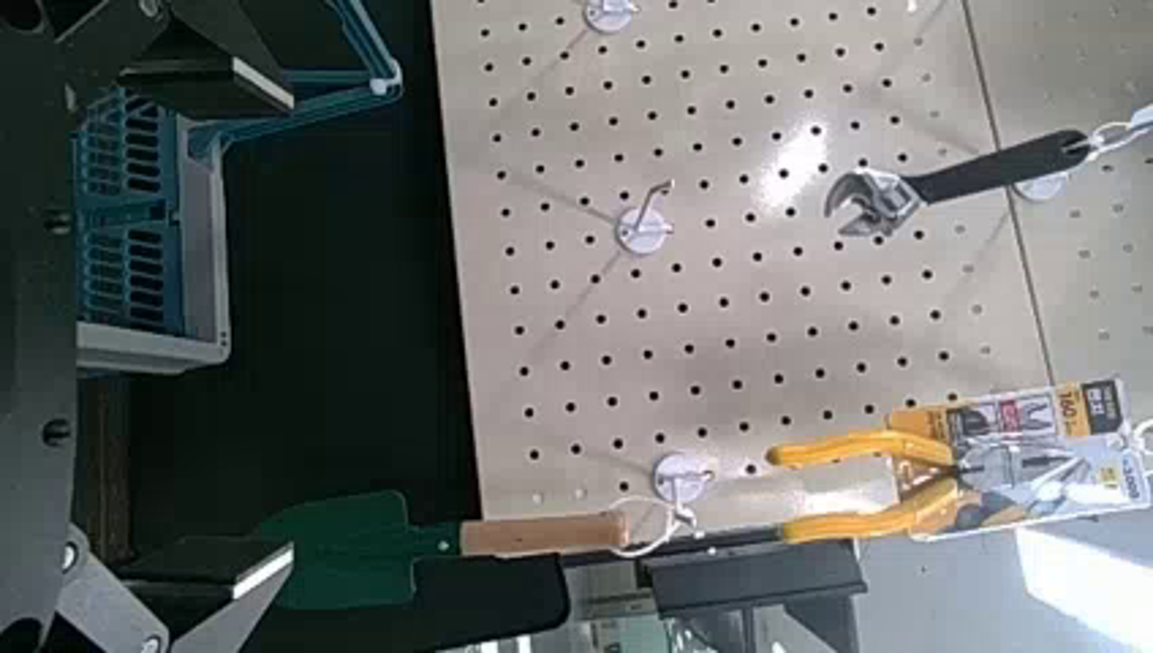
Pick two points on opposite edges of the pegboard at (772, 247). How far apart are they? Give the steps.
Actual span ≈ 39.4 cm
Edges: (461, 277), (1013, 224)
Span in pixels = √((1013 − 461)² + (277 − 224)²) = 555 px
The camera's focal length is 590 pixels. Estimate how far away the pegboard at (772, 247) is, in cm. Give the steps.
Depth = focal length × actual span / span in pixels = 590 × 39.4 / 555 = 41.9 cm
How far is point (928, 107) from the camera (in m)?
0.43
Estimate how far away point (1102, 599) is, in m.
1.16
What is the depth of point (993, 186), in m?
0.33
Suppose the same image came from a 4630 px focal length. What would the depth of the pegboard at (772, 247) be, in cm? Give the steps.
Depth = focal length × actual span / span in pixels = 4630 × 39.4 / 555 = 328.7 cm
